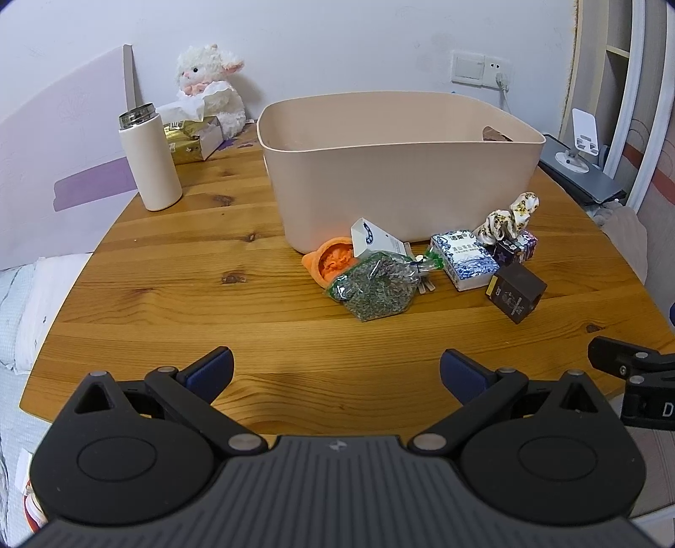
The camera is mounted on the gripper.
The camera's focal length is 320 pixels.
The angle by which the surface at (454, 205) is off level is 86°.
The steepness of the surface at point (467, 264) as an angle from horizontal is 3°.
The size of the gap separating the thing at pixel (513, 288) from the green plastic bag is 0.051 m.
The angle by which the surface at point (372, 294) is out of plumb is 32°.
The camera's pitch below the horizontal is 44°.
